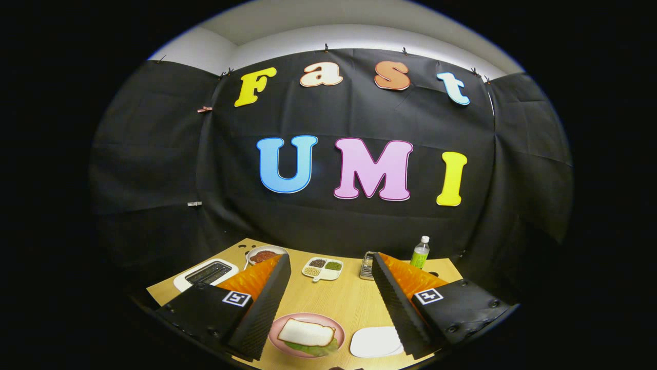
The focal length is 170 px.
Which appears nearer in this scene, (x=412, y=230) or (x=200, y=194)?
(x=412, y=230)

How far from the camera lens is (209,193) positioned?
2.910ft

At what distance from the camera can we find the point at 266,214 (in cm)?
86.2

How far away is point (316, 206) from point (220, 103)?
1.111m

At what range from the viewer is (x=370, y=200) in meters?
0.758

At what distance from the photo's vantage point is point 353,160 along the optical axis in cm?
74.9

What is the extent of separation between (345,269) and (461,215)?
66.6cm

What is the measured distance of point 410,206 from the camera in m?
0.731

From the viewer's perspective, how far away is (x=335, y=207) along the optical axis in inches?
31.08

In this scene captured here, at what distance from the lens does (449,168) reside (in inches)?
26.73

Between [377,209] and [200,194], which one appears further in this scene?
[200,194]

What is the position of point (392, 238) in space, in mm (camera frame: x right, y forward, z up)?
(292, 762, -264)

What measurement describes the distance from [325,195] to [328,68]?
85.8cm

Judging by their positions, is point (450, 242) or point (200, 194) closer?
point (450, 242)

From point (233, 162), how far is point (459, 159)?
1.242m

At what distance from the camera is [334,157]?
76.5 centimetres

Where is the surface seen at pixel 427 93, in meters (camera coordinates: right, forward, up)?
(0.513, 0.654, 0.613)
